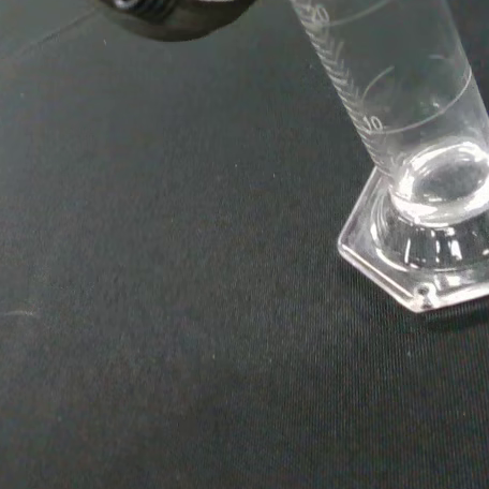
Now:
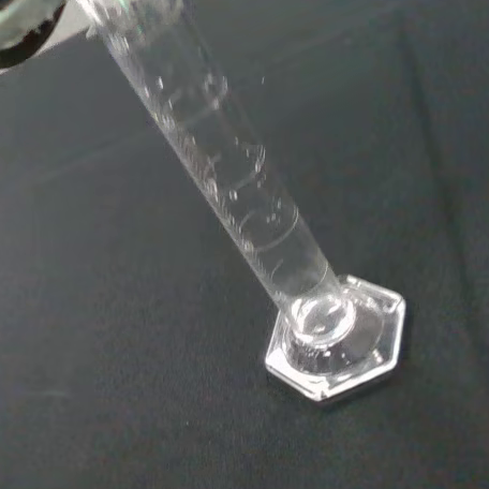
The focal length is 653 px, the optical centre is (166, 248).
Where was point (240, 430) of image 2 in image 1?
[303, 368]
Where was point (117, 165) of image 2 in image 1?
[124, 29]
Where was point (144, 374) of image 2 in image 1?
[149, 285]
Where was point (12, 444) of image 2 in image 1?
out of view
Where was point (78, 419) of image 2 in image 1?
[52, 348]
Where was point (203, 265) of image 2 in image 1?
[239, 134]
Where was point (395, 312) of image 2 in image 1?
out of view
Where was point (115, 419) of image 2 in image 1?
[104, 349]
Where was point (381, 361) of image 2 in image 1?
out of view
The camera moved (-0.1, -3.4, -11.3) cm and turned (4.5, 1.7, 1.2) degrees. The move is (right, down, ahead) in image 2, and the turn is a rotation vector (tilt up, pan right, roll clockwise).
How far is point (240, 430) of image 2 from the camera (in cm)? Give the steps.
Same point in image 1: (303, 368)
Lens distortion: small
With the camera's turn undone = (303, 368) rotated by (-4.5, -1.7, -1.2) degrees = (288, 418)
Parallax in x = 288 − 240 = 48 px
Pixels from centre = 288 − 166 = 122 px
Depth = (focal length × move right − pixels from centre × move ahead) / parallax = (653 × (-0.1) − 122 × (-11.3)) / 48 = (-65.3 − (-1378.6)) / 48 = 1313.3 / 48 = 27.4 cm
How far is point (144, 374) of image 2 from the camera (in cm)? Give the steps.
Same point in image 1: (149, 285)
Lens distortion: small
With the camera's turn undone = (149, 285) rotated by (-4.5, -1.7, -1.2) degrees = (131, 337)
Parallax in y = 337 − 374 = -37 px
Pixels from centre = 337 − 248 = 89 px
Depth = (focal length × move down − pixels from centre × move ahead) / parallax = (653 × (-3.4) − 89 × (-11.3)) / (-37) = (-2220.2 − (-1005.7)) / (-37) = -1214.5 / (-37) = 32.8 cm
